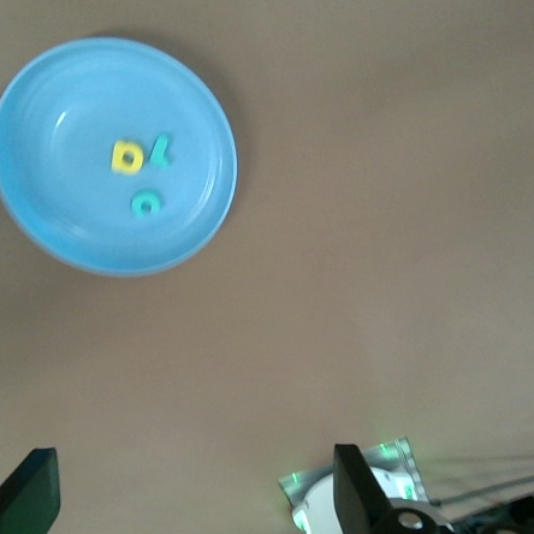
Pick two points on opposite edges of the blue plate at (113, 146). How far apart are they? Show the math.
Real span ~ 19.8 cm
Endpoints: (113, 39), (113, 274)
Span in the image = 274 - 39 = 235 px
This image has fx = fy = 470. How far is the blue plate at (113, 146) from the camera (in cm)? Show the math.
Distance from the camera = focal length * real span / span in the image = 470 * 19.8 / 235 = 39.6 cm
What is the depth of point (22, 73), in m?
0.34
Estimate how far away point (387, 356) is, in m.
0.56
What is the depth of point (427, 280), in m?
0.51
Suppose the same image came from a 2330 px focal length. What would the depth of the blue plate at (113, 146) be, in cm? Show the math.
Distance from the camera = focal length * real span / span in the image = 2330 * 19.8 / 235 = 196.3 cm
